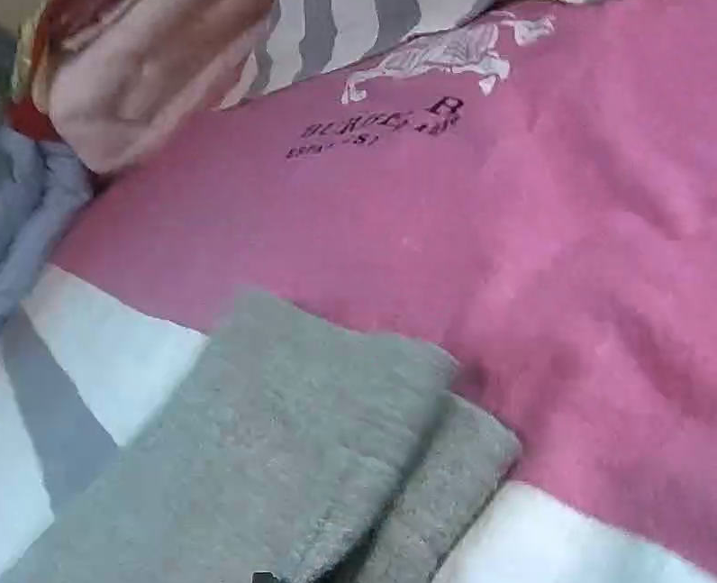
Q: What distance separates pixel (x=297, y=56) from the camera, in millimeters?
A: Close to 556 mm.
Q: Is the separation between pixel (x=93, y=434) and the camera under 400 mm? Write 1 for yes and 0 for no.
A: 1
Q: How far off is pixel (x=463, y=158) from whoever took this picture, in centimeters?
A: Estimated at 27.2 cm.
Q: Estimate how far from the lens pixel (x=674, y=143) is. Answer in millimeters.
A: It's 195 mm away.
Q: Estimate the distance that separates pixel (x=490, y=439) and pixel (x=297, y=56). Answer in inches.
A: I'd say 18.9 in.
